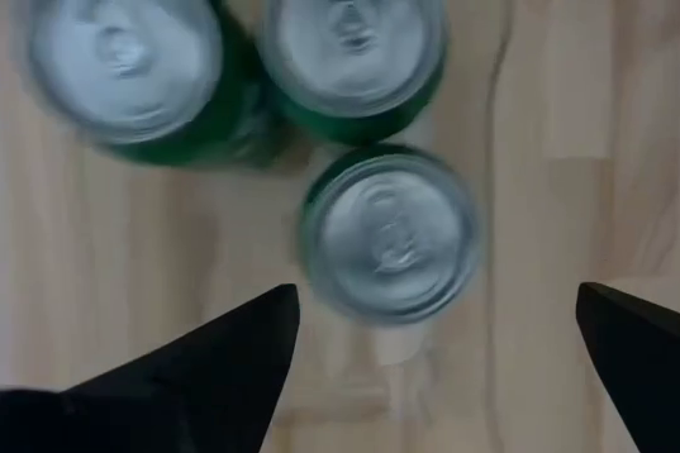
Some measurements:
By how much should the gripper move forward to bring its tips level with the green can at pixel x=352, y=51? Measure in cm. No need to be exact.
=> 4 cm
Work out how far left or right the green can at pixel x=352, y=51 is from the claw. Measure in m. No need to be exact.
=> 0.02 m left
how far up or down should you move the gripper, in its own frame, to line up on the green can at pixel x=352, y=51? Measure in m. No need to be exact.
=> 0.06 m up
